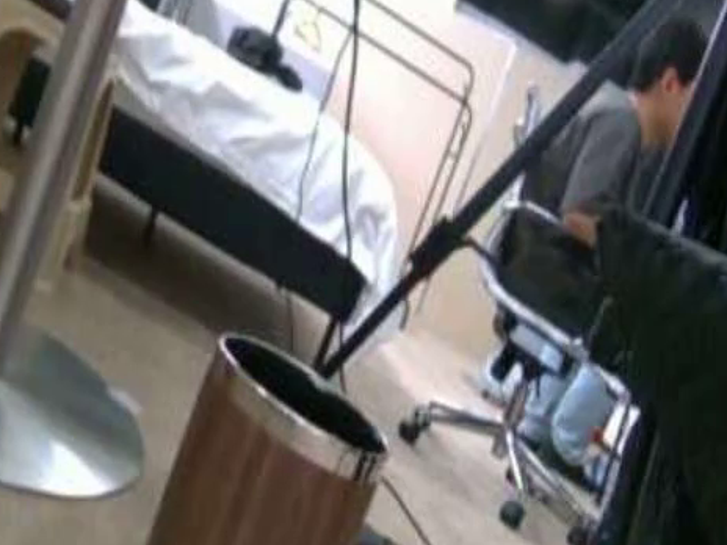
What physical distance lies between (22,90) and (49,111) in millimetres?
855

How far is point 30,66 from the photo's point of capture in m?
1.768

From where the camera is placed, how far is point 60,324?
151.3 cm

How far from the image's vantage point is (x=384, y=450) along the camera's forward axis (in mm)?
877

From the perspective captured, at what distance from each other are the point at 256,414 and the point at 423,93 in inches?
192.74

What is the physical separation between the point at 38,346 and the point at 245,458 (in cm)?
71.8

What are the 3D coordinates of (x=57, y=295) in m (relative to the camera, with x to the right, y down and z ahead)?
(-0.698, 0.040, 1.648)

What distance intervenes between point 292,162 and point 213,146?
220mm

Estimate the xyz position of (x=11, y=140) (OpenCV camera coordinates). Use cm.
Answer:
(-92.7, -26.2, 187.6)

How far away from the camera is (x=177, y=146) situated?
2063mm

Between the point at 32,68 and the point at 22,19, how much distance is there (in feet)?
0.690

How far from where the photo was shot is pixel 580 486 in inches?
137.95

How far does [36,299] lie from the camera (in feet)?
5.074

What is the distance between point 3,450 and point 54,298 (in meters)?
0.687

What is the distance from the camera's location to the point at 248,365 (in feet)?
3.112

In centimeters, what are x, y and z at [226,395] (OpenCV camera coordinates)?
(-14.6, 9.7, 79.5)

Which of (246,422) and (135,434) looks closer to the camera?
(246,422)

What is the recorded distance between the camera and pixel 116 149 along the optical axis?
2.050 m

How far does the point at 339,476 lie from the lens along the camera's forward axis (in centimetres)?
80.3
